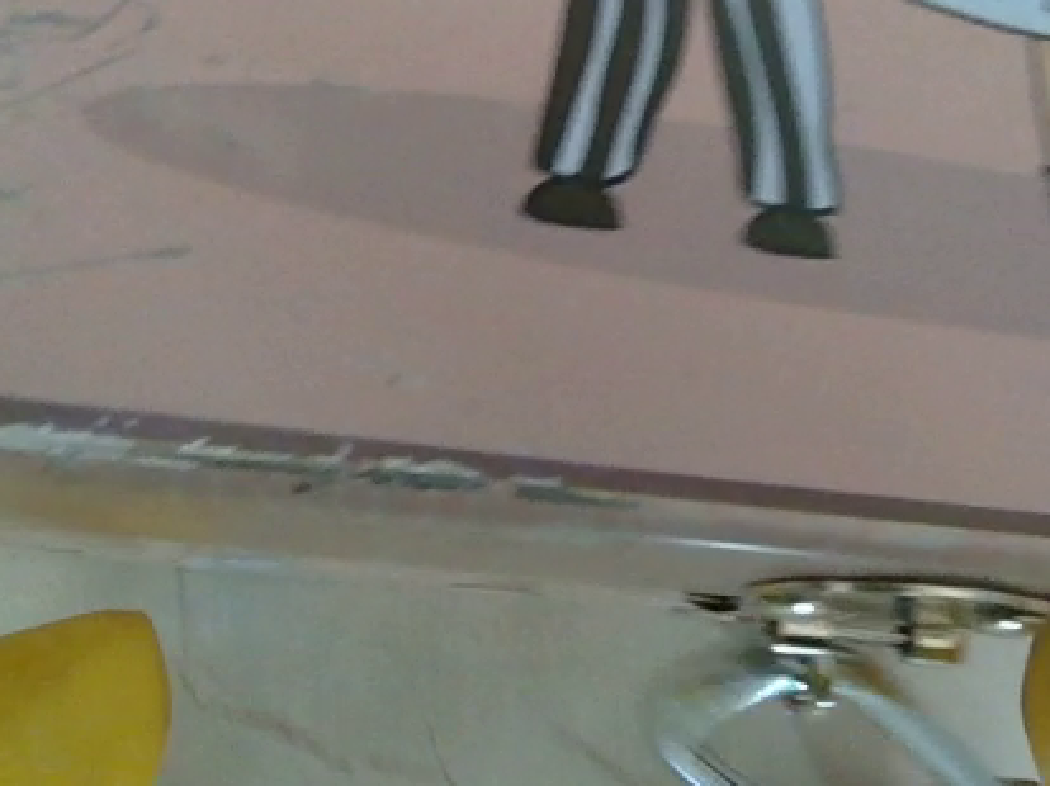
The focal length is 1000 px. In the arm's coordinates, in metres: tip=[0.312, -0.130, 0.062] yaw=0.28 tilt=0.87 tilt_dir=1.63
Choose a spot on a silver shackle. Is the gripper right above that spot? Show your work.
Silver shackle: at (853, 777)
Going straight down, the gripper lands at: (507, 680)
Offset right in the picture ≈ 0.048 m
Offset up in the picture ≈ -0.013 m
Picture right, in the arm's axes = (cos(yaw), sin(yaw)) = (cos(0.28), sin(0.28)) = (0.961, 0.276)
Picture up, in the arm's axes = (-sin(yaw), cos(yaw)) = (-0.276, 0.961)
Move = offset right × picture right + offset up × picture up = 0.048 × (0.961, 0.276) + (-0.013) × (-0.276, 0.961) = (0.050, 0.001) m
Target = tip + move = (0.312, -0.130) + (0.050, 0.001) = (0.362, -0.129) m
Distance to move = √(0.050² + 0.001²) = 0.050 m
Lined up (within 0.02 m)? 0.050 ≥ 0.02, so no
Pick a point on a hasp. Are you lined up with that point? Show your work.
Hasp: at (878, 617)
Going straight down, the gripper lands at: (507, 680)
Offset right in the picture ≈ 0.022 m
Offset up in the picture ≈ 0.004 m
Picture right, in the arm's axes = (cos(yaw), sin(yaw)) = (cos(0.28), sin(0.28)) = (0.961, 0.276)
Picture up, in the arm's axes = (-sin(yaw), cos(yaw)) = (-0.276, 0.961)
Move = offset right × picture right + offset up × picture up = 0.022 × (0.961, 0.276) + 0.004 × (-0.276, 0.961) = (0.020, 0.010) m
Target = tip + move = (0.312, -0.130) + (0.020, 0.010) = (0.332, -0.120) m
Distance to move = √(0.020² + 0.010²) = 0.022 m
Lined up (within 0.02 m)? 0.022 ≥ 0.02, so no
